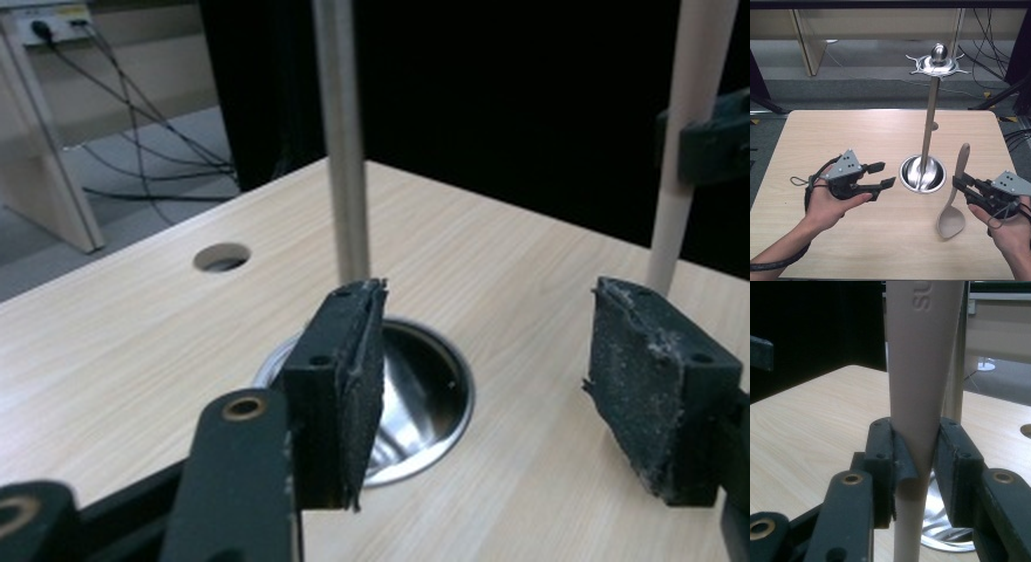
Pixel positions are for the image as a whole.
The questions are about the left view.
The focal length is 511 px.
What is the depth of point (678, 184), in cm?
21.1
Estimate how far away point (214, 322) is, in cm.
38.8
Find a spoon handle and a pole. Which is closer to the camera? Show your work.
Spoon handle: at (699, 62), depth ≈ 19.7 cm
Pole: at (343, 141), depth ≈ 23.3 cm
Compare the depths: 19.7 < 23.3
Answer: spoon handle
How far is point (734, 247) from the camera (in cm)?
106.1
